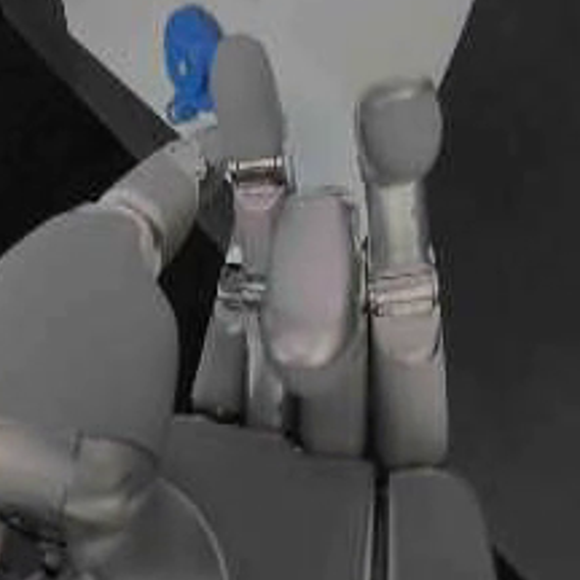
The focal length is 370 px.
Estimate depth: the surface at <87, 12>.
27.0 centimetres
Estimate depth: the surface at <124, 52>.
27.4 centimetres
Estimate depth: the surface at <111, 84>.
32.9 centimetres
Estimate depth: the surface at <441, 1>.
13.0 centimetres
